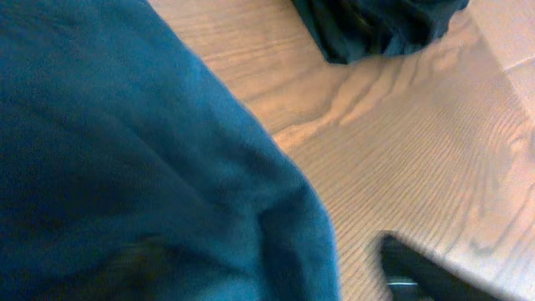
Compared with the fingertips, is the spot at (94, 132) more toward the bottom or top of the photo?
top
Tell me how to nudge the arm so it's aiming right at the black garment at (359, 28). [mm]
right 82mm and up 64mm
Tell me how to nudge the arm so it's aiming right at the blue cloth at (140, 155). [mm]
left 70mm and up 5mm
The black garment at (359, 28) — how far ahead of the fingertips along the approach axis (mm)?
approximately 199mm
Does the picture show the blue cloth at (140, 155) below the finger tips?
no
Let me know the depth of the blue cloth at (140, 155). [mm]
approximately 147mm
